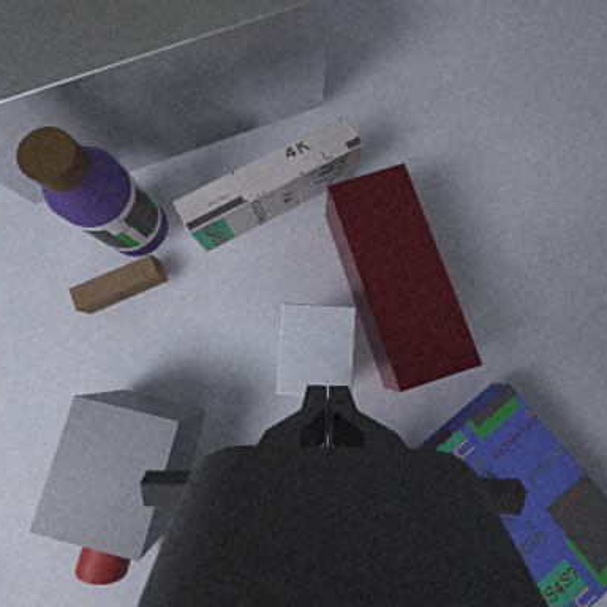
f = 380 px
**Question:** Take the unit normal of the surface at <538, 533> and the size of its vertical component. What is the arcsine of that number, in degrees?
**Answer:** 90

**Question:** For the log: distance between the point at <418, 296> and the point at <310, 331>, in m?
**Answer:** 0.09

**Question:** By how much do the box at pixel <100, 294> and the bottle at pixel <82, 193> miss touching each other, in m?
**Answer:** 0.01

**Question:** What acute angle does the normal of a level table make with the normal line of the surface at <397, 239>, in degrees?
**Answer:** 0

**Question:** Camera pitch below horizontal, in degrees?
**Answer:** 81

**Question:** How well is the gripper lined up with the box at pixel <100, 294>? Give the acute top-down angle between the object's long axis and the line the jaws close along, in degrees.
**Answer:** 25

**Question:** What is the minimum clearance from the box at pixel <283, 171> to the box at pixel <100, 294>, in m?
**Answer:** 0.03

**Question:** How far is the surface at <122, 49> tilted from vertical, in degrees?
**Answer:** 90

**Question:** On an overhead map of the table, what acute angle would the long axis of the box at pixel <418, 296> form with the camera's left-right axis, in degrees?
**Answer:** 73

